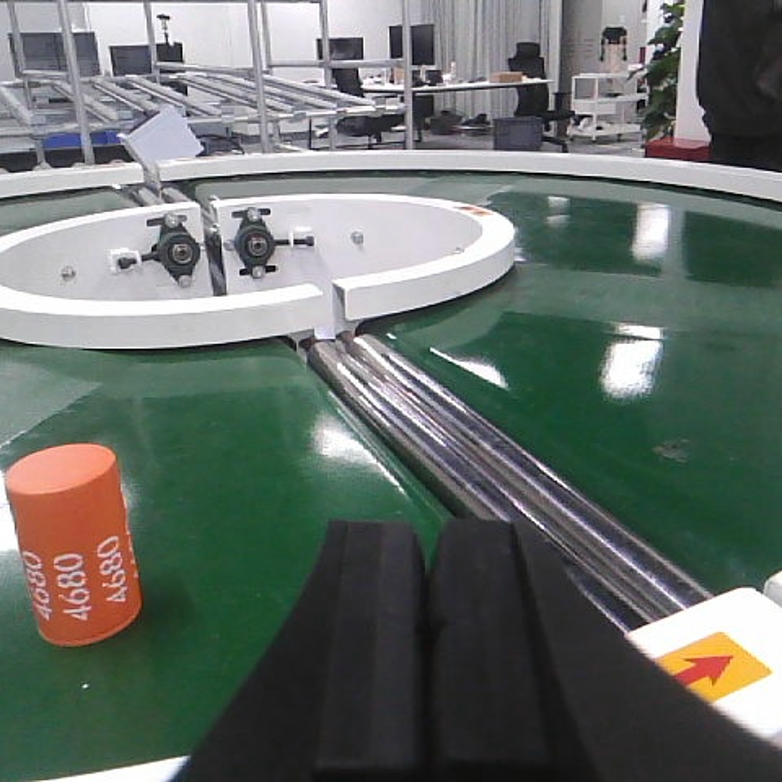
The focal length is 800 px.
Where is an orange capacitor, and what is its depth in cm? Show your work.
Position in the image: (74, 543)
Endpoints: (55, 447), (98, 641)
Size in the image = sqrt((98 - 55)^2 + (641 - 447)^2) = 199 px
True size ≈ 8.6 cm
Distance = focal length * true size / size in the image = 800 * 8.6 / 199 = 34.6 cm
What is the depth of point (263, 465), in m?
0.502
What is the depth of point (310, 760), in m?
0.072
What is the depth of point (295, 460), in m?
0.507
